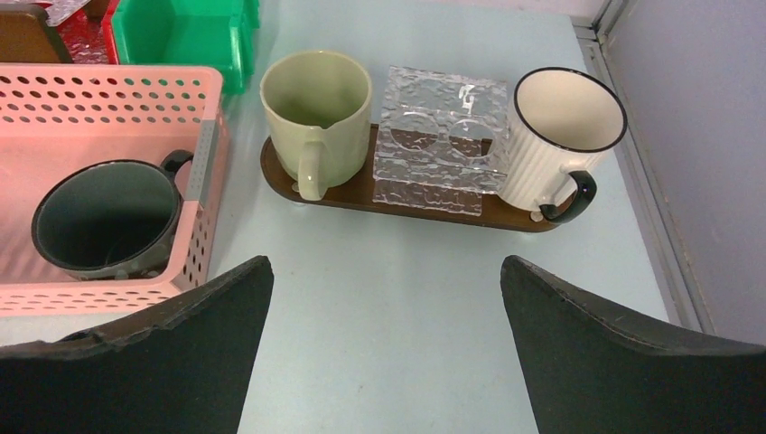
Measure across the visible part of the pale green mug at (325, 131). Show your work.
True size ≈ 11.5 cm
Edge pixels: (306, 50), (339, 184)
Apparent size = sqrt((339 - 306)^2 + (184 - 50)^2) = 138 px
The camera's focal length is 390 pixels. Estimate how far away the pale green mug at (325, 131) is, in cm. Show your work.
Distance = focal length * true size / apparent size = 390 * 11.5 / 138 = 32.5 cm
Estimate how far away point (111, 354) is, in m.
0.06
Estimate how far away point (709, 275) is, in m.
0.39
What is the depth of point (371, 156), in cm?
37.8
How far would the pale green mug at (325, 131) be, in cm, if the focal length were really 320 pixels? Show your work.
Distance = focal length * true size / apparent size = 320 * 11.5 / 138 = 26.7 cm
